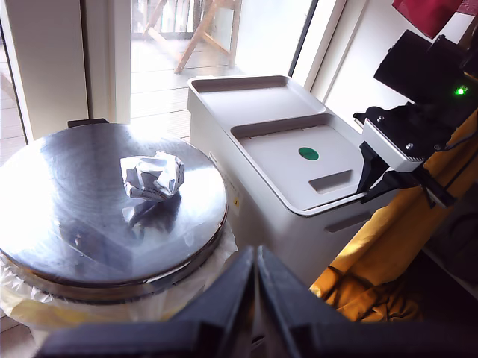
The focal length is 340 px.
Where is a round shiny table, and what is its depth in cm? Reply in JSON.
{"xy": [67, 224], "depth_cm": 37.6}
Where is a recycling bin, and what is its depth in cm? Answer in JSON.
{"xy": [261, 215], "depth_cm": 50.3}
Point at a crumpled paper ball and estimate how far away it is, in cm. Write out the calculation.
Pixel: (152, 176)
Edges: (123, 183), (184, 172)
Size in pixels = √((184 − 123)² + (183 − 172)²) = 62 px
Real size ≈ 7.7 cm
Distance = focal length × real size ÷ size in pixels = 340 × 7.7 ÷ 62 = 42.2 cm
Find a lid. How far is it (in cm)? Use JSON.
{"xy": [299, 154], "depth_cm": 57.5}
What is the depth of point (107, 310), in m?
0.35
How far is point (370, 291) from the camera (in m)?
1.16
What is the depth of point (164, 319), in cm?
37.1
